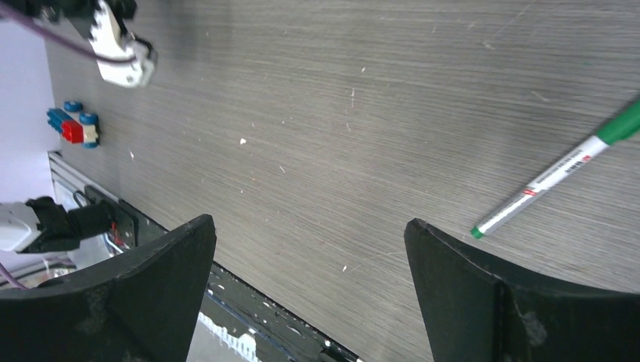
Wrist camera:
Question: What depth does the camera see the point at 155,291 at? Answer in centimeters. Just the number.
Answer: 9.5

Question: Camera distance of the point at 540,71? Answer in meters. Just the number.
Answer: 0.208

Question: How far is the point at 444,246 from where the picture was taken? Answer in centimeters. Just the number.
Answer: 10.6

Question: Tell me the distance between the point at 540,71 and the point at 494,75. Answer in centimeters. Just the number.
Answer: 2.6

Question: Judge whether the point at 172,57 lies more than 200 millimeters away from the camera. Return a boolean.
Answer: true

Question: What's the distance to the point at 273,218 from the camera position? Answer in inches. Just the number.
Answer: 15.1

